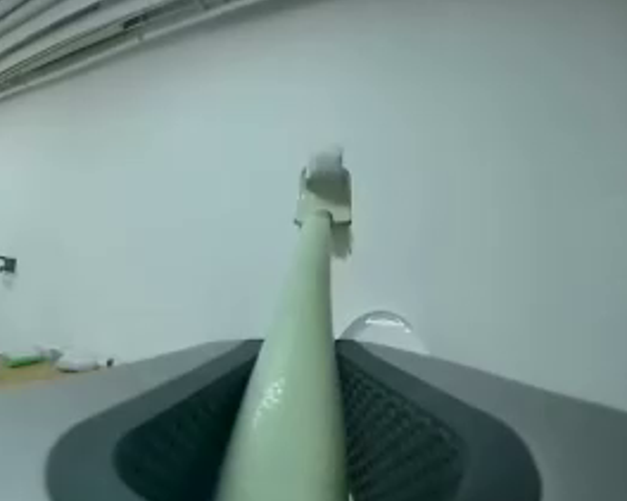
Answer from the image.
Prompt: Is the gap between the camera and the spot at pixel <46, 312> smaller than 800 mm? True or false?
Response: False.

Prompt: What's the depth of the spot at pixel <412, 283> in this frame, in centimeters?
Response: Roughly 122.4 cm.

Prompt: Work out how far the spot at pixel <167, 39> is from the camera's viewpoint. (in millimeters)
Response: Roughly 1763 mm.

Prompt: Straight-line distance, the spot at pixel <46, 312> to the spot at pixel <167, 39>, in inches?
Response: Roughly 68.8 in.

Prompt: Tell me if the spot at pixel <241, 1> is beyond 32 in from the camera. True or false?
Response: True.

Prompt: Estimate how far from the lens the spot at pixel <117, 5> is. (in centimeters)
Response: Roughly 145.6 cm.

